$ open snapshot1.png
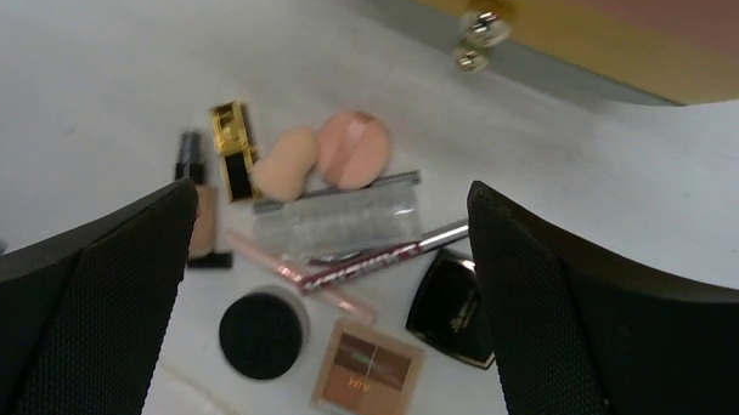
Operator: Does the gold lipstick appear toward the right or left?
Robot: Left.
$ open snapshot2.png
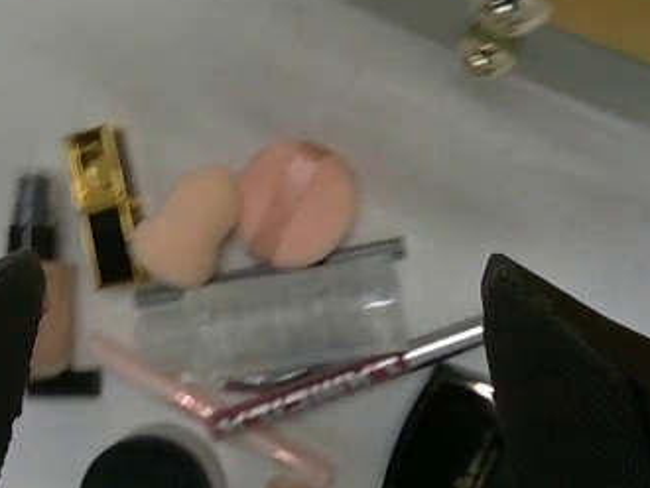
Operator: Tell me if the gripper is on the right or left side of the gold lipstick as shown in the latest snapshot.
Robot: Right.
